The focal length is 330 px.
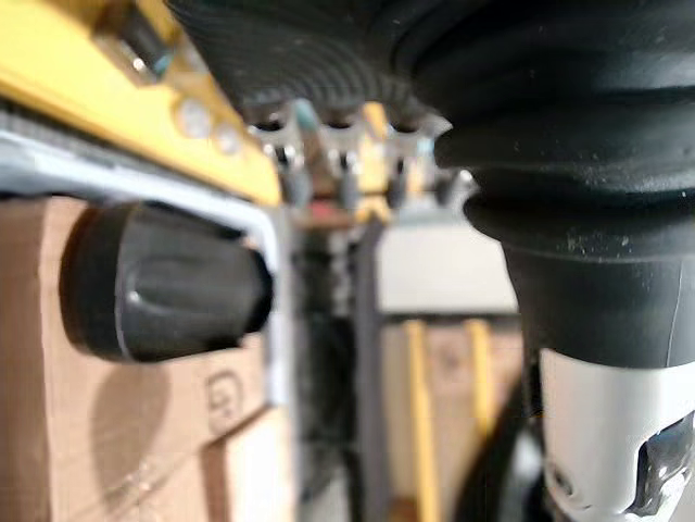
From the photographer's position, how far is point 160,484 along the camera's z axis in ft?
0.95

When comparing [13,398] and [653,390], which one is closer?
[653,390]

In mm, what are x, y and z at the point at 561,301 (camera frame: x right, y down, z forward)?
(42, 6, 67)

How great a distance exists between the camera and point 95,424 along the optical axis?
0.795 ft

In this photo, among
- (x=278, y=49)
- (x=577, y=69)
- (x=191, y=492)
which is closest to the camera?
(x=577, y=69)

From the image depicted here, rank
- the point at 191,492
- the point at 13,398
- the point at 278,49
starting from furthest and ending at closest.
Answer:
1. the point at 191,492
2. the point at 13,398
3. the point at 278,49

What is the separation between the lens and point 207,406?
1.199 feet

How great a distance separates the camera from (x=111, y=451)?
250mm

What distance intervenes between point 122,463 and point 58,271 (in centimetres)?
15.6

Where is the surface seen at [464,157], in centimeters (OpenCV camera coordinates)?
(2.0, -2.1, 6.2)

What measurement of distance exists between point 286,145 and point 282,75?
7.8 centimetres

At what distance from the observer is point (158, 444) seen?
0.957 feet

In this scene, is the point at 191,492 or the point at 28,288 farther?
the point at 191,492

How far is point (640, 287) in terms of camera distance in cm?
6.1

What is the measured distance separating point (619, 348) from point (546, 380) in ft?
0.12

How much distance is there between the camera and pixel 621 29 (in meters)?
0.04

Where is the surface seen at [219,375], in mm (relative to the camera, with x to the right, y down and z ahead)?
(-167, 126, 393)

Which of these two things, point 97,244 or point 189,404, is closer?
point 97,244

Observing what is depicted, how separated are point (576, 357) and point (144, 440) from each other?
334 millimetres

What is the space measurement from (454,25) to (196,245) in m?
0.34

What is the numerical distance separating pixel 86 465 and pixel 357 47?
0.31 m

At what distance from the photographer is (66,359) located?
0.23 meters

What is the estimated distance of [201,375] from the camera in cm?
36.0
